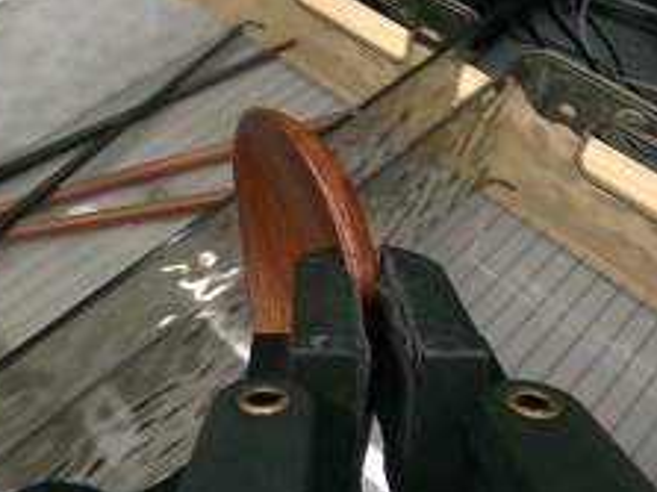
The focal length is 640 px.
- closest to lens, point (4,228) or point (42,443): point (42,443)
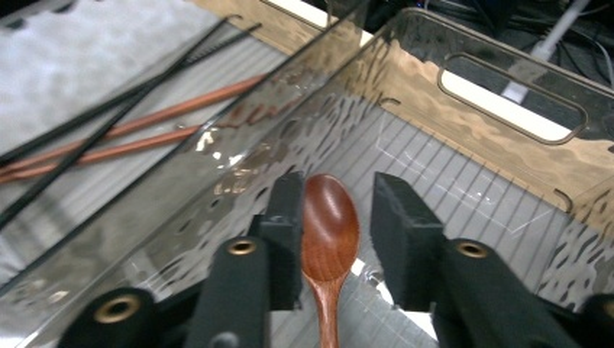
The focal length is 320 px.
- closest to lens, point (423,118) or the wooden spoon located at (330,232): wooden spoon located at (330,232)
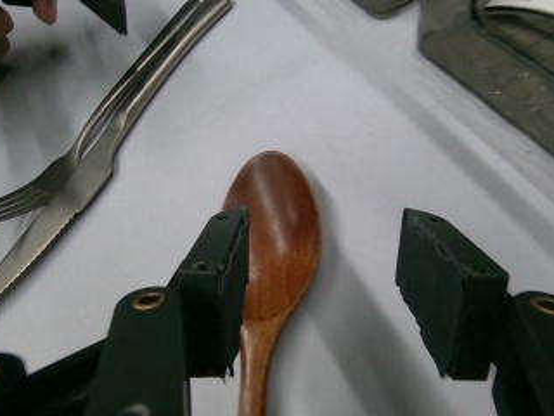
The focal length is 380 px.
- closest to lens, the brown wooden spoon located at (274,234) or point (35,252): brown wooden spoon located at (274,234)
